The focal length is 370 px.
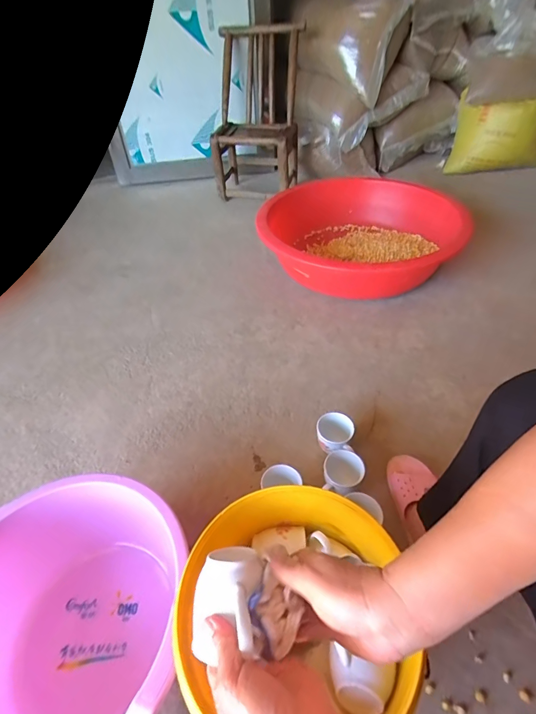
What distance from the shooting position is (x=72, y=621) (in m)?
0.609

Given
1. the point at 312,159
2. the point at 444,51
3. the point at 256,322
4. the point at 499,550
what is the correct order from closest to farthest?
the point at 499,550 → the point at 256,322 → the point at 444,51 → the point at 312,159

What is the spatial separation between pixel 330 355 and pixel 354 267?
25.1 cm

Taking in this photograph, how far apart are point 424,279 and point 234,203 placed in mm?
1021

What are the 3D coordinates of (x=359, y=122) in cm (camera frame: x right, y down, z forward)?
(38.5, -98.7, 154.3)

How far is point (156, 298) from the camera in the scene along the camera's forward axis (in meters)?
1.212

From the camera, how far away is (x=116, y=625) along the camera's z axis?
602mm

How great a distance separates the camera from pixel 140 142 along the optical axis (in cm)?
174.4

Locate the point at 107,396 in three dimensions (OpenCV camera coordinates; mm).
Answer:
(-416, 102, 949)

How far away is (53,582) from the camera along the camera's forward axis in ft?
2.084

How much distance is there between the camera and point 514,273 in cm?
120.5

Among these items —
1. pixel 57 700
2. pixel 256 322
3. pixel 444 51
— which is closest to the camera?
pixel 57 700

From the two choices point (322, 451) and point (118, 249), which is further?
point (118, 249)

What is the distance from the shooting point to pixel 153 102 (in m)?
1.623

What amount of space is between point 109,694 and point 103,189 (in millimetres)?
1918

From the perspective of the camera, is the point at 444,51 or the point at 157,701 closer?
the point at 157,701

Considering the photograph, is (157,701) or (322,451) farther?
(322,451)

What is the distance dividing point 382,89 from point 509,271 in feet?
2.951

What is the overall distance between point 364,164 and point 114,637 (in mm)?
1862

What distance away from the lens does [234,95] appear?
1.569 metres

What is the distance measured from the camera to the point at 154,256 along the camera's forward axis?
1.435 m

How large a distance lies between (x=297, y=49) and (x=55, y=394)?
1.513 meters

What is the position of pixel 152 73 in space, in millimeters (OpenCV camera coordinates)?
(-487, -1195, 1546)
